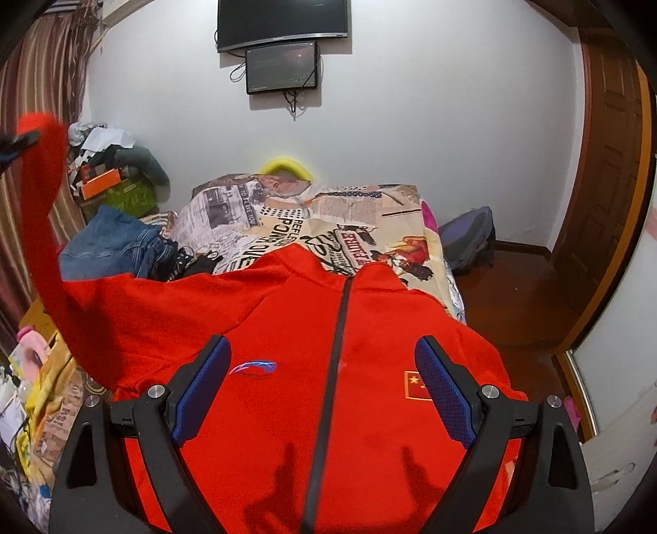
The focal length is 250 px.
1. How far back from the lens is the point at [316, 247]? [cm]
53.5 centimetres.
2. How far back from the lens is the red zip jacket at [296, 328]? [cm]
32.3 centimetres.
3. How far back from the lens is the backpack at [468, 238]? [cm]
122.4 centimetres.
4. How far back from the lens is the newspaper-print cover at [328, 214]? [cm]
69.1 centimetres.
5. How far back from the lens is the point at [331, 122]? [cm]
122.5 centimetres.
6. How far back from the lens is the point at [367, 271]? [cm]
38.5 centimetres.
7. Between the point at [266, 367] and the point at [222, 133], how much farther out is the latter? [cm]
Roughly 100.1 centimetres farther from the camera.
